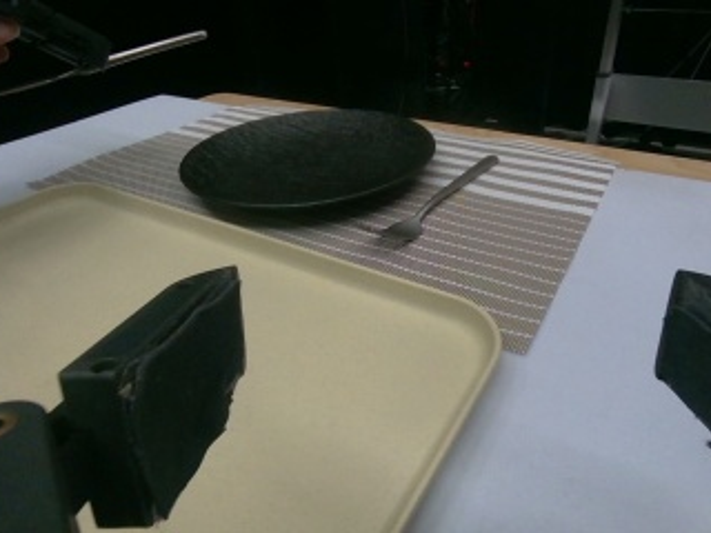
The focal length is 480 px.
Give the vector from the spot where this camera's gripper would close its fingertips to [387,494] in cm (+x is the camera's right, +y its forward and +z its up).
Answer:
(-0.8, 6.4, -7.6)

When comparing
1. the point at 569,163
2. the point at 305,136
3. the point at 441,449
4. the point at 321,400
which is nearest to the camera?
the point at 441,449

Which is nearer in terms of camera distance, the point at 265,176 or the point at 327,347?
the point at 327,347

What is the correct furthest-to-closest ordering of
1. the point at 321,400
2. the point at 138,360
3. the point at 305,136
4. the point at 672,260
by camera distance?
the point at 305,136 > the point at 672,260 > the point at 321,400 > the point at 138,360

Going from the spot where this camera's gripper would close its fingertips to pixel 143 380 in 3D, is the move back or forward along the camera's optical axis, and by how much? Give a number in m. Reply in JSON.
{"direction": "back", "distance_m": 0.046}

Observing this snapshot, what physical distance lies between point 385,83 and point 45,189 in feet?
4.306

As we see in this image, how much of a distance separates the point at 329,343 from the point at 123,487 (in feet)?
0.582

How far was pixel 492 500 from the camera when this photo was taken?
0.170 meters

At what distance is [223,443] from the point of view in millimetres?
202

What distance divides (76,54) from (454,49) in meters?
1.819

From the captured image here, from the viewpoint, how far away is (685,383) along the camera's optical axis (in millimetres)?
78

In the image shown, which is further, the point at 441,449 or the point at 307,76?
the point at 307,76

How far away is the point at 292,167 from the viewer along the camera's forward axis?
41.5cm

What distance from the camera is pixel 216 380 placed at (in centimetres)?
8.3

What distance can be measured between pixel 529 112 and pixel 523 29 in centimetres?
27.9

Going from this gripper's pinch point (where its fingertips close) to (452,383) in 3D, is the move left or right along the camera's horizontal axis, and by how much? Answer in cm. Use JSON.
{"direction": "right", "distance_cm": 2.4}

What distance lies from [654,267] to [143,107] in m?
0.617

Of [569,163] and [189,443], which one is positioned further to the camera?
[569,163]

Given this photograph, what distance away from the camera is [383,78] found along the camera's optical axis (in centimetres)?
154.6

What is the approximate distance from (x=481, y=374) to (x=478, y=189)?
20.2 cm

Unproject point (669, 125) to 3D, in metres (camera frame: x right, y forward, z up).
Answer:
(1.010, 1.454, 0.454)

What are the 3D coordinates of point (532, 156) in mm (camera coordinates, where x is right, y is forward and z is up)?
(158, 418, 98)

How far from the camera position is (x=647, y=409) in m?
0.191

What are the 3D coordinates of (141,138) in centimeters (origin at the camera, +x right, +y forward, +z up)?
(-22.6, 53.5, 13.6)

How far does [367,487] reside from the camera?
17.8 centimetres

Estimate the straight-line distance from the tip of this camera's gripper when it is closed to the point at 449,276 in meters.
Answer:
0.174

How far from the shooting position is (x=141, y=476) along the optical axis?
0.066 meters
